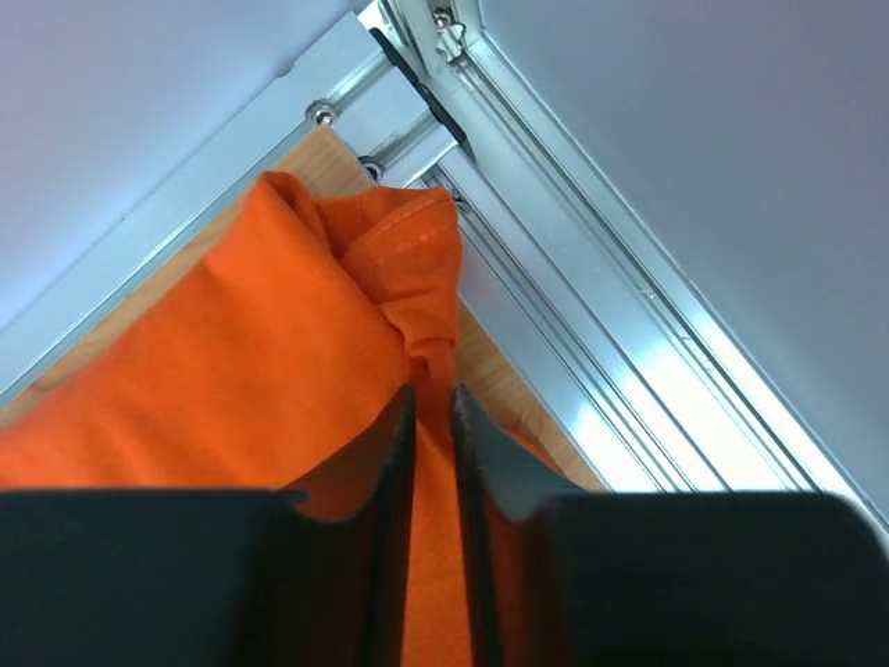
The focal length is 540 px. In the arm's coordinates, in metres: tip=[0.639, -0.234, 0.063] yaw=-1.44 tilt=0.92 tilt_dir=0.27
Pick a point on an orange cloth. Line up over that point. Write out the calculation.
Orange cloth: pixel (272, 355)
Where the gripper would land: (443, 400)
Error right in the picture ≈ -0.060 m
Error up in the picture ≈ 0.014 m
Picture right, in the arm's axes = (cos(yaw), sin(yaw)) = (cos(-1.44), sin(-1.44)) = (0.130, -0.991)
Picture up, in the arm's axes = (-sin(yaw), cos(yaw)) = (0.991, 0.130)
Move = error right · picture right + error up · picture up = -0.060 · (0.130, -0.991) + 0.014 · (0.991, 0.130) = (0.006, 0.061) m
New position = tip + move = (0.639, -0.234) + (0.006, 0.061) = (0.645, -0.173) m
Distance to move = √(0.006² + 0.061²) = 0.061 m
Lined up to begin with (within 0.02 m)? 0.061 ≥ 0.02, so no
